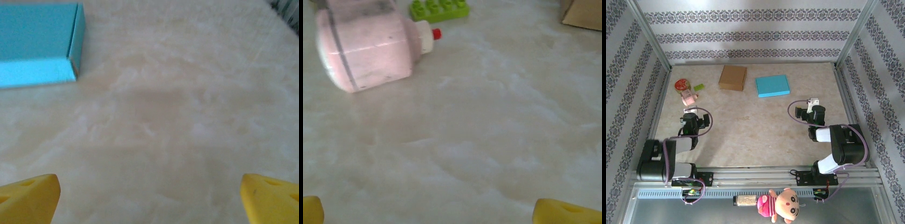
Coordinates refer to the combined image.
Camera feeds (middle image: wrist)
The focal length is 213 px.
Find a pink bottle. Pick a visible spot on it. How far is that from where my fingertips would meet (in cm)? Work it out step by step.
Where the fingertips would meet: at (427, 208), depth: about 9.4 cm
Pink bottle: at (370, 45), depth: about 14.4 cm
Forward = object depth - fingertip depth = 14.4 - 9.4 = 5.0 cm
Right of the fingertips: about -3.8 cm
Down from the fingertips: about -9.3 cm
Distance = sqrt(forward^2 + right^2 + down^2) = sqrt(5.0^2 + (-3.8)^2 + (-9.3)^2) = 11.2 cm
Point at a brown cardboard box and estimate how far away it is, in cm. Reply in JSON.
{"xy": [583, 13], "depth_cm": 21.4}
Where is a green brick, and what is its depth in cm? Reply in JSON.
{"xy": [439, 8], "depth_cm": 24.0}
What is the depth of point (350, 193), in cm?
13.9
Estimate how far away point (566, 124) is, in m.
0.163
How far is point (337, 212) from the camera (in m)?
0.133
